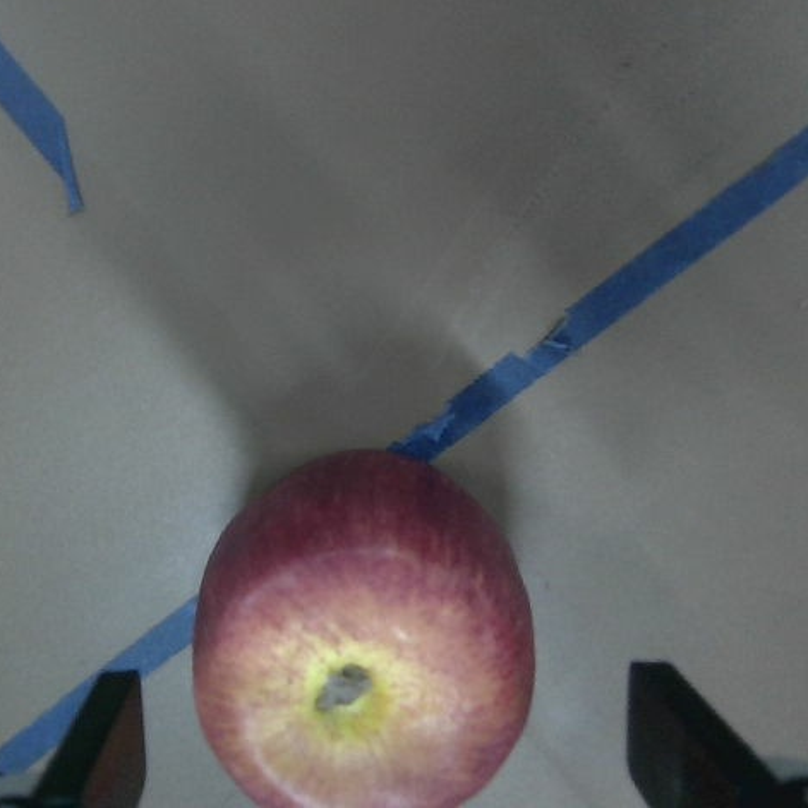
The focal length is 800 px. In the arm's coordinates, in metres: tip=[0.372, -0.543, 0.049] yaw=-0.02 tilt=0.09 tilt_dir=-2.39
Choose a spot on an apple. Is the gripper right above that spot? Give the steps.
Apple: pixel (364, 644)
Where the gripper would land: (379, 683)
Error right in the image: about -0.002 m
Error up in the image: about 0.012 m
Image right, in the arm's axes = (cos(yaw), sin(yaw)) = (cos(-0.02), sin(-0.02)) = (1.000, -0.020)
Image up, in the arm's axes = (-sin(yaw), cos(yaw)) = (0.020, 1.000)
Move = error right * image right + error up * image up = -0.002 * (1.000, -0.020) + 0.012 * (0.020, 1.000) = (-0.002, 0.012) m
Goal = tip + move = (0.372, -0.543) + (-0.002, 0.012) = (0.370, -0.531) m
Distance to move = sqrt((-0.002)^2 + 0.012^2) = 0.012 m
Lined up (within 0.02 m)? 0.012 < 0.02, so yes
